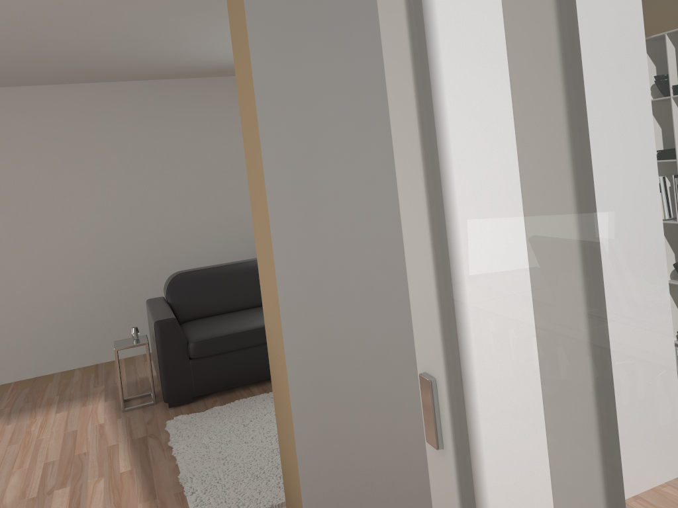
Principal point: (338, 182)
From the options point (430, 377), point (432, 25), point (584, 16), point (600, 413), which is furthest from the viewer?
point (430, 377)

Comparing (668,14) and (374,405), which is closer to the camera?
(668,14)

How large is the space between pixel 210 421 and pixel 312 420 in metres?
2.04

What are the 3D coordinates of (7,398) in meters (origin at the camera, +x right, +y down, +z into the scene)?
(-2.72, 1.78, 4.78)

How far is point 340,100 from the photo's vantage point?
6.85ft

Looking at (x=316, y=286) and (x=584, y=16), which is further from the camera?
(x=316, y=286)

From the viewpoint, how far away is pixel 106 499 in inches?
120

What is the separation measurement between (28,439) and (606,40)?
14.5ft

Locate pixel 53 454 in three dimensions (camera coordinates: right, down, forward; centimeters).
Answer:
(-179, 171, 365)

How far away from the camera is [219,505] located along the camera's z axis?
2819mm

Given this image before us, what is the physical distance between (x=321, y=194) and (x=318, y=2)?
0.68m

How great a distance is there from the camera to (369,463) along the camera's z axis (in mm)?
2110

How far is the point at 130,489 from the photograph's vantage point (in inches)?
123

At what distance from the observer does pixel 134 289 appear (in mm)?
5588

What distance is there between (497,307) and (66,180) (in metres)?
5.16

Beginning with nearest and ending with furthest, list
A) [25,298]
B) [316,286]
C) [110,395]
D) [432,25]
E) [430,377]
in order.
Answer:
[432,25]
[430,377]
[316,286]
[110,395]
[25,298]

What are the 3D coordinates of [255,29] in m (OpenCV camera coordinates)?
(-0.28, -0.52, 1.97)

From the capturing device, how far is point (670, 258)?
712 mm

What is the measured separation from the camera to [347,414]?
2082 millimetres

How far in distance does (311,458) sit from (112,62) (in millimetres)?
3714

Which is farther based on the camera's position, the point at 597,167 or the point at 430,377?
the point at 430,377

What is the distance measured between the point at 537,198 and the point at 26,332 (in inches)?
216

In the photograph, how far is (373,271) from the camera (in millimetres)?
2125
